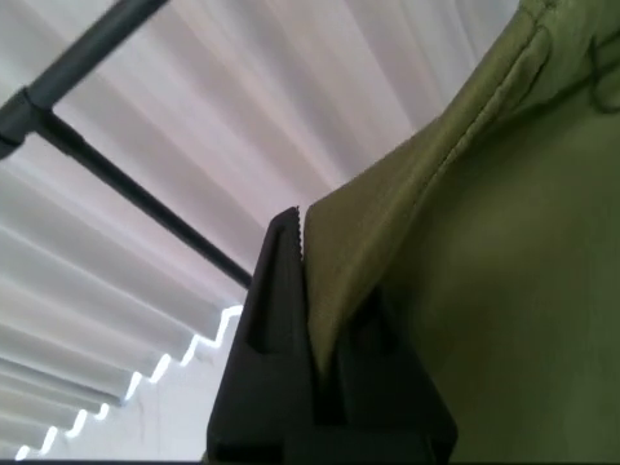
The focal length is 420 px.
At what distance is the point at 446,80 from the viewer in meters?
1.16

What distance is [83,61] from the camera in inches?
12.99

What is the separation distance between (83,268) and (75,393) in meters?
0.71

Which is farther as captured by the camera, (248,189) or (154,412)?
(154,412)

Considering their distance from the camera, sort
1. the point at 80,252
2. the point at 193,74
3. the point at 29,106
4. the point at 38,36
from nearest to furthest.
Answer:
the point at 29,106, the point at 38,36, the point at 193,74, the point at 80,252

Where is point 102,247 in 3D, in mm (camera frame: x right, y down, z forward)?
(-606, 43, 1166)

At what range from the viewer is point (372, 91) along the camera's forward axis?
111.3 cm

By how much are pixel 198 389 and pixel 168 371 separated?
7.76 inches

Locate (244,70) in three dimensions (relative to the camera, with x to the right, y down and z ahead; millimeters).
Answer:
(-156, -383, 978)

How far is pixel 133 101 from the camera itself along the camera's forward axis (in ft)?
3.08

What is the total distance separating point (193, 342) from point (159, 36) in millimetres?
1115

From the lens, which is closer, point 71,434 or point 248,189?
point 248,189

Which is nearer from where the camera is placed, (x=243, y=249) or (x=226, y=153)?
(x=226, y=153)

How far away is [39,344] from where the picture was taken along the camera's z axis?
1330mm

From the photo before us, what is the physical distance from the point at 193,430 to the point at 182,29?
1.26 metres

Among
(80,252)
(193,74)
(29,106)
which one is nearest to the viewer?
(29,106)

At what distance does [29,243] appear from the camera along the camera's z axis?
3.484 feet

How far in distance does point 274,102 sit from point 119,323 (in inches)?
36.02

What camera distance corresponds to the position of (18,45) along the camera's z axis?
2.472ft

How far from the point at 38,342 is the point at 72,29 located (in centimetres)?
105.8

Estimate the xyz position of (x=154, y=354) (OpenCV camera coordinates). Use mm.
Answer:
(-599, 469, 1552)

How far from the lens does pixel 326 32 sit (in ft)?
3.20

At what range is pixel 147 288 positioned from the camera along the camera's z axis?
1321 millimetres
